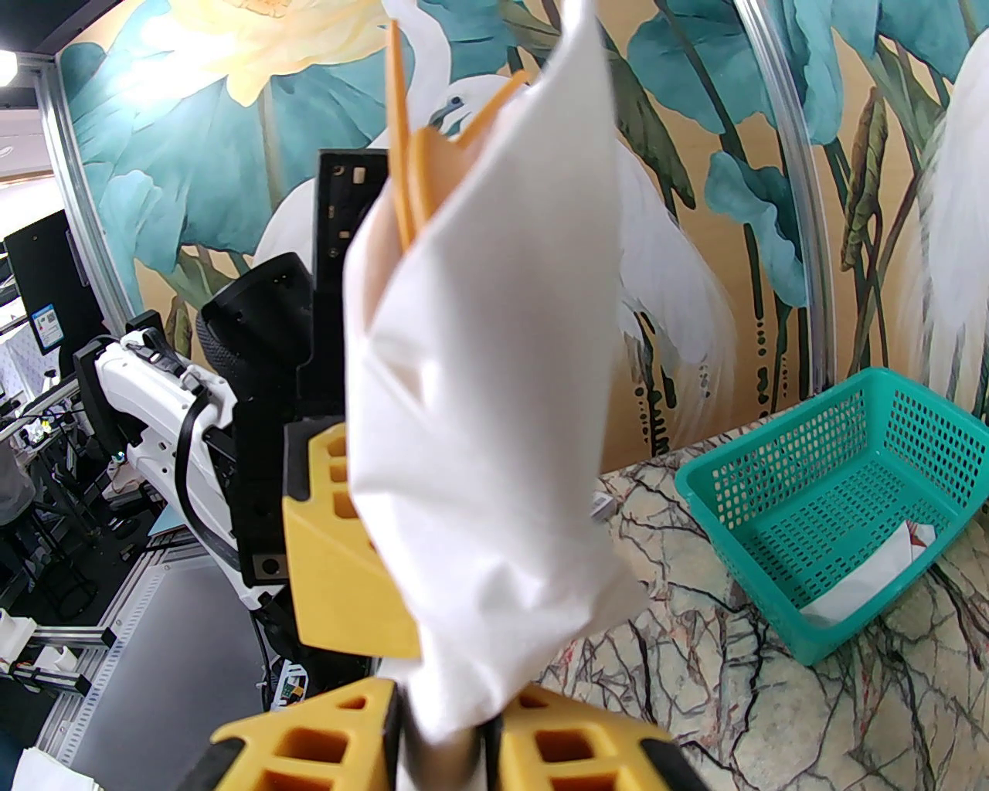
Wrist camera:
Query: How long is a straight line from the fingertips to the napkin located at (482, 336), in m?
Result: 0.065
